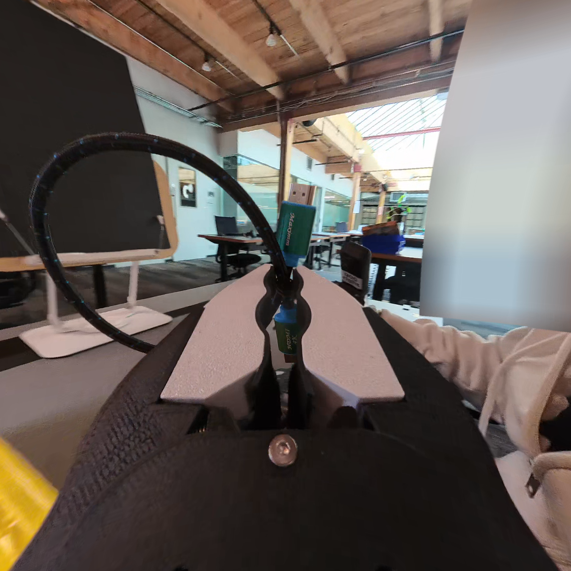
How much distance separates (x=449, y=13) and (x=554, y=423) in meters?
4.629

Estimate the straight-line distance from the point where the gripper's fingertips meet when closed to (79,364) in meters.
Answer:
0.430

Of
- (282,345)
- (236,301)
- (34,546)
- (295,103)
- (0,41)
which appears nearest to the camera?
(34,546)

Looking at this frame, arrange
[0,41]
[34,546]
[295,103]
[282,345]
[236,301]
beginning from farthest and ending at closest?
[295,103]
[0,41]
[282,345]
[236,301]
[34,546]

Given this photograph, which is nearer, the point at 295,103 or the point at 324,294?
the point at 324,294

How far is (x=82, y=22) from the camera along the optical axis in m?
2.983

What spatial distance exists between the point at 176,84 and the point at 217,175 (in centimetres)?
610.4

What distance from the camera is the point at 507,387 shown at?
0.251 m

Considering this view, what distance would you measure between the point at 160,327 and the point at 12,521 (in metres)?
0.427

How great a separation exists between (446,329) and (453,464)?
417 millimetres

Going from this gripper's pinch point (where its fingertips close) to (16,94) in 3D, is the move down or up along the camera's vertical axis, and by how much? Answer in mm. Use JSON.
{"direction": "up", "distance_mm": 298}

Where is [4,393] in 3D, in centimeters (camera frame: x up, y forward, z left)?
(-14.2, 31.5, 36.9)

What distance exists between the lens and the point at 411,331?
0.403 metres

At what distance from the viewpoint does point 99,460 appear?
0.052 meters

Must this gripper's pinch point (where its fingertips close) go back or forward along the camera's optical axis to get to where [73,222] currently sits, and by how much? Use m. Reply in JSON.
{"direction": "forward", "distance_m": 0.282}

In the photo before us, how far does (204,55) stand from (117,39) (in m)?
1.178

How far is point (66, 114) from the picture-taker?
43.8 cm

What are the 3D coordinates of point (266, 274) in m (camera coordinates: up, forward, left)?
(0.006, 0.116, 0.009)

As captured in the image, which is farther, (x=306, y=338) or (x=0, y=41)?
(x=0, y=41)

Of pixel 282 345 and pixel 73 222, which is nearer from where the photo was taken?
pixel 282 345

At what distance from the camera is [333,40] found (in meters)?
3.235

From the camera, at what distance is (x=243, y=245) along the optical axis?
2.793 meters

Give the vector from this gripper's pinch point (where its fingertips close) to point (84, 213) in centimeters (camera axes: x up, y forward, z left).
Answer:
(12.4, 29.8, 37.0)

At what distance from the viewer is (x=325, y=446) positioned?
0.050 m

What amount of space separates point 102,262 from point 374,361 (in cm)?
55.4

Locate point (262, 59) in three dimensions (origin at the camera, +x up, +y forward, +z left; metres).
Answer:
(3.599, 3.822, 0.363)

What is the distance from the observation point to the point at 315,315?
0.298 feet
